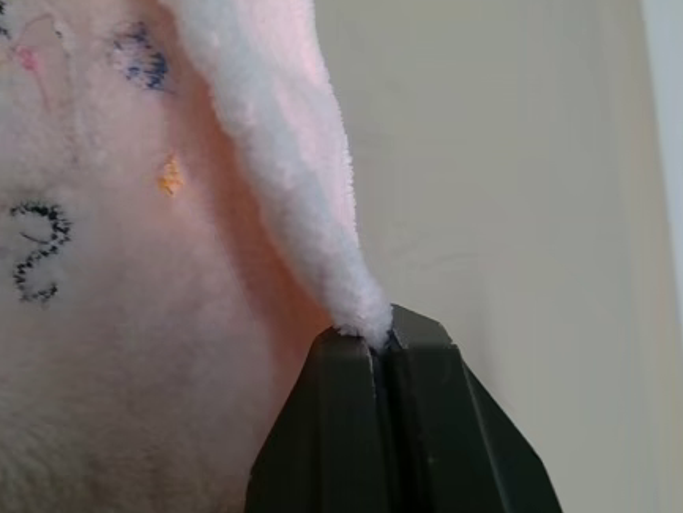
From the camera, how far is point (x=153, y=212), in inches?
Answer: 4 in
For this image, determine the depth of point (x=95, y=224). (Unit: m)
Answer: 0.08 m
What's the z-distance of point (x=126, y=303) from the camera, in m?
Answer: 0.08 m
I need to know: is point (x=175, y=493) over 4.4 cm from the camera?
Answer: Yes
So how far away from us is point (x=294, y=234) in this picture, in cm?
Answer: 9 cm
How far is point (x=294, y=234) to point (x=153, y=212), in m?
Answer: 0.02 m
